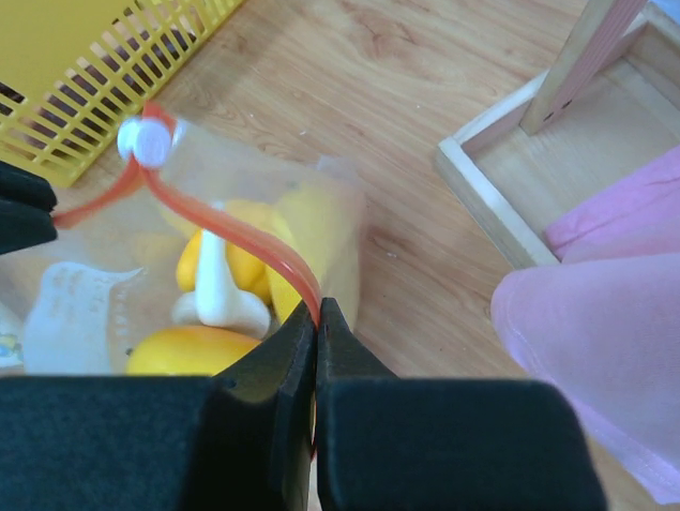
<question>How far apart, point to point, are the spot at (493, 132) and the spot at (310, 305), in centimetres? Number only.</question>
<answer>32.3</answer>
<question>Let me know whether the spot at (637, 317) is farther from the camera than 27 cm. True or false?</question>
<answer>false</answer>
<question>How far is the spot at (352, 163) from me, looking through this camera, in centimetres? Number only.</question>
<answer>43.0</answer>
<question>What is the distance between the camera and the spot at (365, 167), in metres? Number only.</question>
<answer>0.427</answer>
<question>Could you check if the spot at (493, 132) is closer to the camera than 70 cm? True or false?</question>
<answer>true</answer>
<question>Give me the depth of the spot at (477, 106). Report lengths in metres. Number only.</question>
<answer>0.427</answer>
